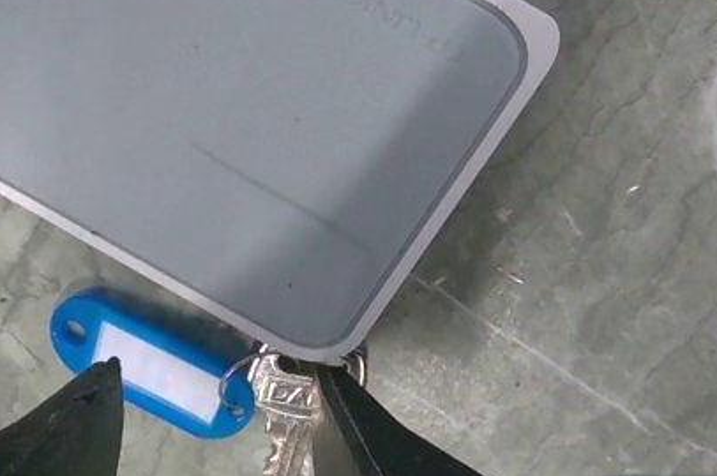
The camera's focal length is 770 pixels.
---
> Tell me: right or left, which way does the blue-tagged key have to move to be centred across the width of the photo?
right
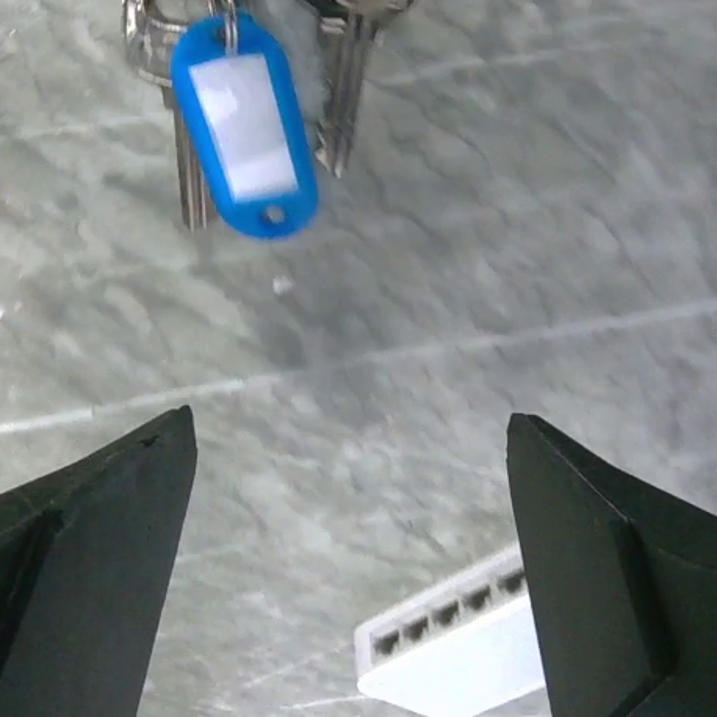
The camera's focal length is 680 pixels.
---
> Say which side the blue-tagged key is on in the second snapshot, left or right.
left
